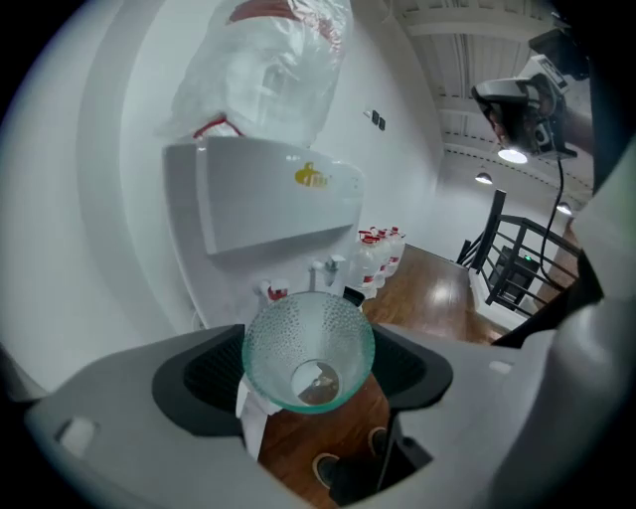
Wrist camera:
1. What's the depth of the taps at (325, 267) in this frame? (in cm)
Its depth is about 29.1 cm.
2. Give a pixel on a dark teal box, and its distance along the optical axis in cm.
This image doesn't seem to have a dark teal box in it.
